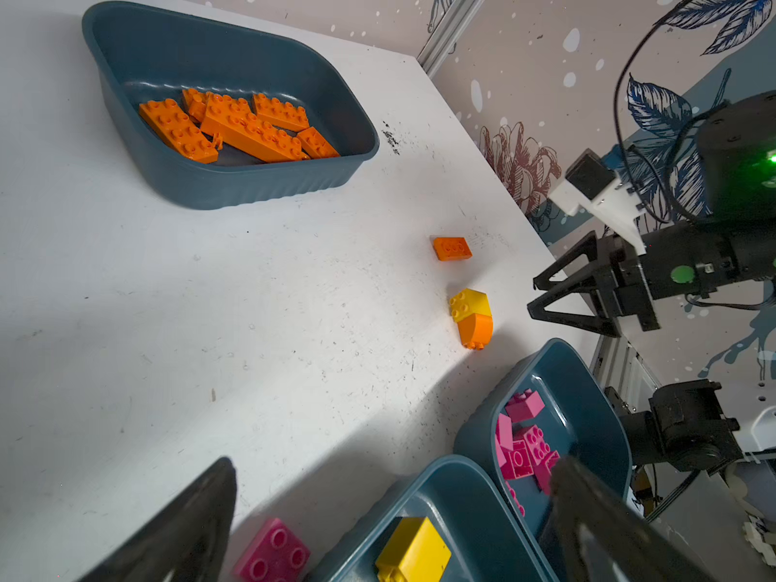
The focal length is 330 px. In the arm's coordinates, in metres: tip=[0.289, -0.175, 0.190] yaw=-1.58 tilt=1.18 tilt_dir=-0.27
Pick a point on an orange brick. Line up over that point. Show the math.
Orange brick: pixel (290, 118)
Going straight down, the gripper lands at: (243, 512)
Offset right in the image ≈ -0.047 m (measured parallel to the ground, though from here the point appears right of the landing spot)
Offset up in the image ≈ 0.366 m
Image right, in the arm's axes = (cos(yaw), sin(yaw)) = (cos(-1.58), sin(-1.58)) = (-0.009, -1.000)
Image up, in the arm's axes = (-sin(yaw), cos(yaw)) = (1.000, -0.009)
Move = offset right × image right + offset up × image up = -0.047 × (-0.009, -1.000) + 0.366 × (1.000, -0.009) = (0.366, 0.044) m
Goal = tip + move = (0.289, -0.175) + (0.366, 0.044) = (0.655, -0.131) m
Length of the move = √(0.366² + 0.044²) = 0.369 m
Lined up before the move (within 0.02 m)? 0.369 ≥ 0.02, so no
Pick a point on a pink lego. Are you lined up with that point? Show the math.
Pink lego: pixel (274, 558)
Going straight down, the gripper lands at: (243, 512)
Offset right in the image ≈ 0.019 m
Offset up in the image ≈ -0.022 m
Image right, in the arm's axes = (cos(yaw), sin(yaw)) = (cos(-1.58), sin(-1.58)) = (-0.009, -1.000)
Image up, in the arm's axes = (-sin(yaw), cos(yaw)) = (1.000, -0.009)
Move = offset right × image right + offset up × image up = 0.019 × (-0.009, -1.000) + (-0.022) × (1.000, -0.009) = (-0.022, -0.019) m
Goal = tip + move = (0.289, -0.175) + (-0.022, -0.019) = (0.267, -0.194) m
Length of the move = √((-0.022)² + (-0.019)²) = 0.029 m
Lined up (within 0.02 m)? 0.029 ≥ 0.02, so no
